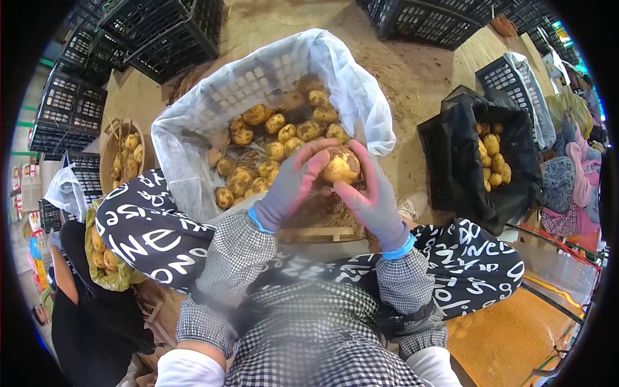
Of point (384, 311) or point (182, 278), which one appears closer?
point (182, 278)

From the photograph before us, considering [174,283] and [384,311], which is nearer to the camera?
[174,283]

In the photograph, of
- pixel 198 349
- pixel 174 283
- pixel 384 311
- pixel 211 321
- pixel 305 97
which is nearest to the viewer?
pixel 198 349

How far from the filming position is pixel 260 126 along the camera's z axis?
2.177 feet

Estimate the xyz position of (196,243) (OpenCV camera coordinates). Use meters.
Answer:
(-0.199, 0.079, 0.289)

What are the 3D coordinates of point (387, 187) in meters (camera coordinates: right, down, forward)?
(0.111, -0.016, 0.283)

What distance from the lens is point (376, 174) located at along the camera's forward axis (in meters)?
0.279

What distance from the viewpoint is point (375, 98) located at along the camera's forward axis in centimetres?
36.5

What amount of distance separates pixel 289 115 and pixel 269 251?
486 mm

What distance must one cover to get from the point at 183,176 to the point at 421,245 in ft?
2.049

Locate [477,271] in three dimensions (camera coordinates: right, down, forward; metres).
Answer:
(0.319, 0.143, 0.267)

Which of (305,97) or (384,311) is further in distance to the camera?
(305,97)

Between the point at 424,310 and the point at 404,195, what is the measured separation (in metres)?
0.476

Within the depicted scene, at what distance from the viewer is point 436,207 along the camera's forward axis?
2.234 ft

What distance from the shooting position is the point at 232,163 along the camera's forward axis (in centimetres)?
60.4

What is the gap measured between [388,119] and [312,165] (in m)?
0.214

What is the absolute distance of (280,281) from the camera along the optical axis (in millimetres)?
352

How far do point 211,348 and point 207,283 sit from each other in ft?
0.351

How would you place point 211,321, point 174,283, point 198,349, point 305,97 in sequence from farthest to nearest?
point 305,97
point 174,283
point 211,321
point 198,349

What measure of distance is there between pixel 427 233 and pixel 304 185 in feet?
1.210

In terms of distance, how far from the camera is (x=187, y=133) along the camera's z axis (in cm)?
48.9

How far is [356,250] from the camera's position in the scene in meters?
0.509

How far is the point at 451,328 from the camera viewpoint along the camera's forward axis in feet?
1.684
